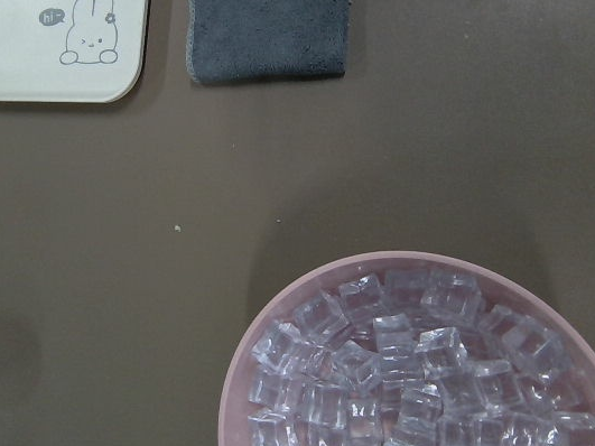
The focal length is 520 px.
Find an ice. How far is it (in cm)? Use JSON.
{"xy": [273, 439], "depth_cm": 30.4}
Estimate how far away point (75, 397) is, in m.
0.43
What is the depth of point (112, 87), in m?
0.43
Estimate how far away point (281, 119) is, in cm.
38.9
